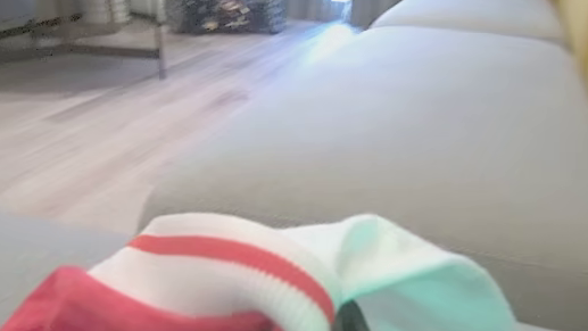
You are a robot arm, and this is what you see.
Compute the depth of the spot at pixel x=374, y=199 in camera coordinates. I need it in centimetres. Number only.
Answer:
59.7
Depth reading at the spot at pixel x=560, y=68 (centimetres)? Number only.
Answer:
117.4
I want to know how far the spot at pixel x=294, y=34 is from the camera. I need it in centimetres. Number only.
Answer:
342.7
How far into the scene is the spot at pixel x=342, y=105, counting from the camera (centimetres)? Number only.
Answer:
85.2
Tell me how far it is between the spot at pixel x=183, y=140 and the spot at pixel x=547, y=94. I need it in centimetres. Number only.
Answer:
112.1
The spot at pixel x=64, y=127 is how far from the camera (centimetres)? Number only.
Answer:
186.5
